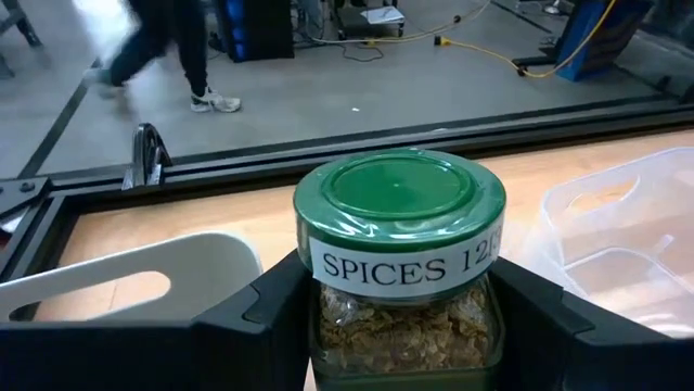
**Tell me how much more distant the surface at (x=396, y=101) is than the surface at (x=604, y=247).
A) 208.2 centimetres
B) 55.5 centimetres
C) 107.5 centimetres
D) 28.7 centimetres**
A)

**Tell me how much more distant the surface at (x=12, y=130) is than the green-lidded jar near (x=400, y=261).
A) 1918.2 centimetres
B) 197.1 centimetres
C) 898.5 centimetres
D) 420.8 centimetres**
B)

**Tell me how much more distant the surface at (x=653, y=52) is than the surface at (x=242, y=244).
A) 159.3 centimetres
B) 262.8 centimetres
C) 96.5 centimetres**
B)

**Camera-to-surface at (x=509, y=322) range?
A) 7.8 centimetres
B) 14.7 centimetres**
A)

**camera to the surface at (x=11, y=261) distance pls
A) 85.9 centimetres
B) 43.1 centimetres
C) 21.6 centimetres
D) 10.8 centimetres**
C)

